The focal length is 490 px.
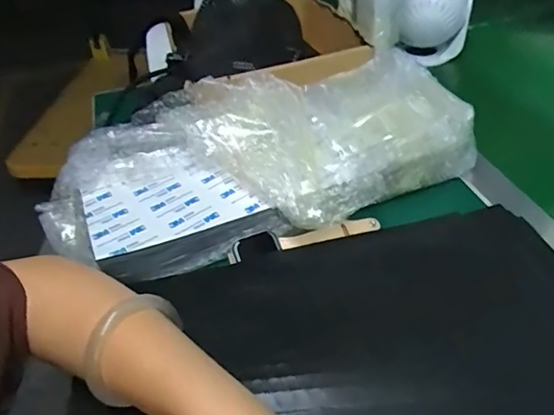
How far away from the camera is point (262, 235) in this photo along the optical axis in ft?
1.33

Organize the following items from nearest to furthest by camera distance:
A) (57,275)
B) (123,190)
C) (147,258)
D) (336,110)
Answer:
(57,275)
(147,258)
(123,190)
(336,110)

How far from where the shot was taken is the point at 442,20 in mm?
630

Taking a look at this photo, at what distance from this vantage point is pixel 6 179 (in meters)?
1.54

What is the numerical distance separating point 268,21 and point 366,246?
0.917ft

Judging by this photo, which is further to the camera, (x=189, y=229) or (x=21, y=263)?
(x=189, y=229)

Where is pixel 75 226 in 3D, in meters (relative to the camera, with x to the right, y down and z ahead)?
(-0.168, 0.016, 0.412)

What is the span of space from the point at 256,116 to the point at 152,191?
114mm

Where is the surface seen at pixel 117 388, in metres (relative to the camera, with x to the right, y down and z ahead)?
(-0.083, 0.095, 0.258)

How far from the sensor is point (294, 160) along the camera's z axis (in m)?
0.41

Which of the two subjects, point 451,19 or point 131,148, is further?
point 451,19

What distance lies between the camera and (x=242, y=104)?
1.470 feet

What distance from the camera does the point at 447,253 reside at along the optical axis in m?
0.40

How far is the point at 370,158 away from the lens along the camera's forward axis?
40.2 cm

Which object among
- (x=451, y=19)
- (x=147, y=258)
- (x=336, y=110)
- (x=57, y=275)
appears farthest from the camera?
(x=451, y=19)

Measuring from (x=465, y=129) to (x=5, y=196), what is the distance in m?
1.51

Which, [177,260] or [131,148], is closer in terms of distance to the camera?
[177,260]

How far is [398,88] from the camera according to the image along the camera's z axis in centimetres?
46.4

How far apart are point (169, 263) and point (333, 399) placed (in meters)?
0.17

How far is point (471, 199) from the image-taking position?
17.71 inches

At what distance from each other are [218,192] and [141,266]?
89mm

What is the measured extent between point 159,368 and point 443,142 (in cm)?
30.2

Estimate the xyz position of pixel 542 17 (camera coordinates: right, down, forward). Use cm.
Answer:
(69.6, -49.8, 125.5)
